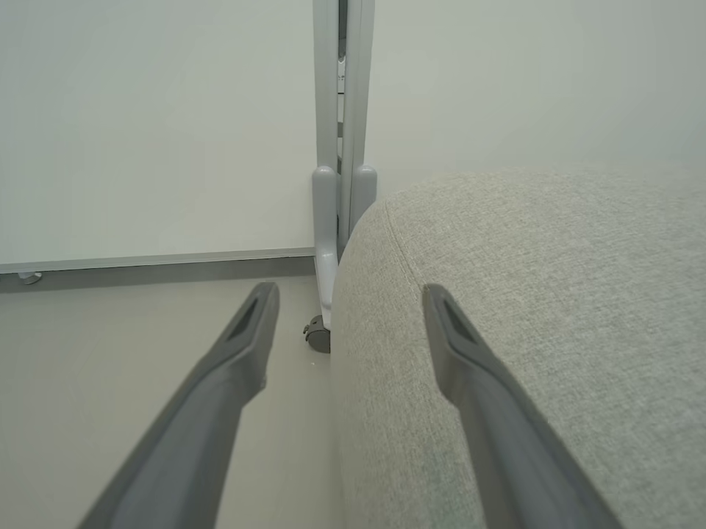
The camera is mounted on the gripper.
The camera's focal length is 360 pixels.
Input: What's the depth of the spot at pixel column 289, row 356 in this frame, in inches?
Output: approx. 22.0 inches
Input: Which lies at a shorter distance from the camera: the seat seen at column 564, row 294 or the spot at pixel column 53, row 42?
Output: the seat seen at column 564, row 294
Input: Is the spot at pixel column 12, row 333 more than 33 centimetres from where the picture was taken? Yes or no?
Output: yes
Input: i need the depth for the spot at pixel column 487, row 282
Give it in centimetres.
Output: approx. 19.4 centimetres
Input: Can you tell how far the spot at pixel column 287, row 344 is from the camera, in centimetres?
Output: approx. 57.8 centimetres
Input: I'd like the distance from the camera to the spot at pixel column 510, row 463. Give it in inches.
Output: approx. 2.5 inches
